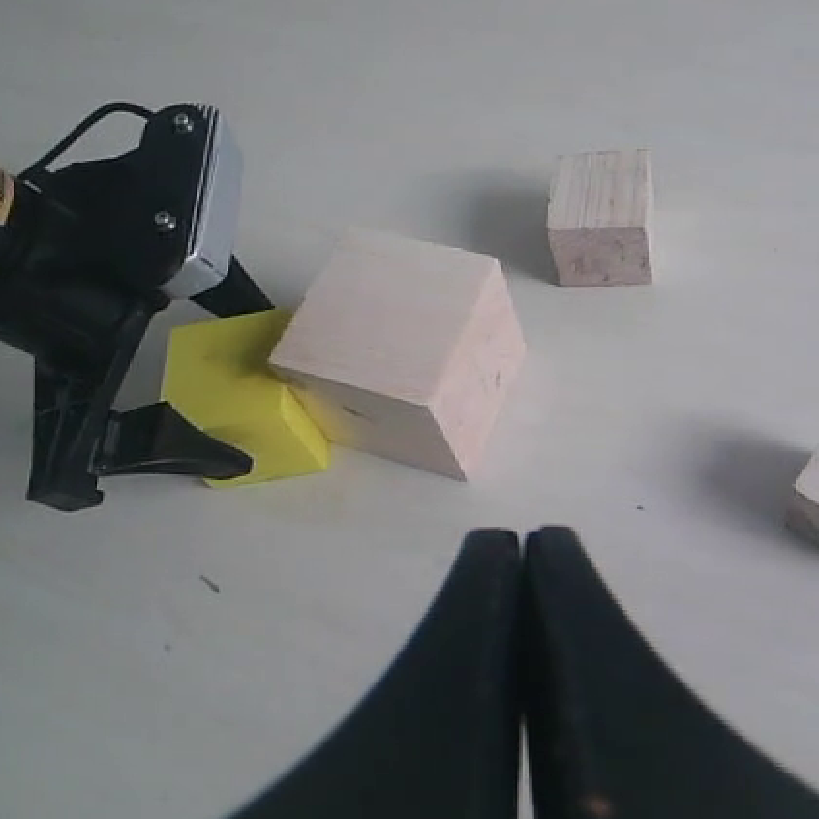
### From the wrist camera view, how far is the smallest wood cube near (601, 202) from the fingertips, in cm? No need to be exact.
37 cm

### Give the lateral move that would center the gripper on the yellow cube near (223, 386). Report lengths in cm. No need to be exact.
13 cm to the left

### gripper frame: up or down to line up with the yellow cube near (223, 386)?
Down

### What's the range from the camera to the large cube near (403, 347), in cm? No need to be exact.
41 cm

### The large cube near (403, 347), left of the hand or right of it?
Left

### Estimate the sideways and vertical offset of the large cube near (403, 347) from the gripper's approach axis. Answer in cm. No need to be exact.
4 cm to the left, 7 cm down

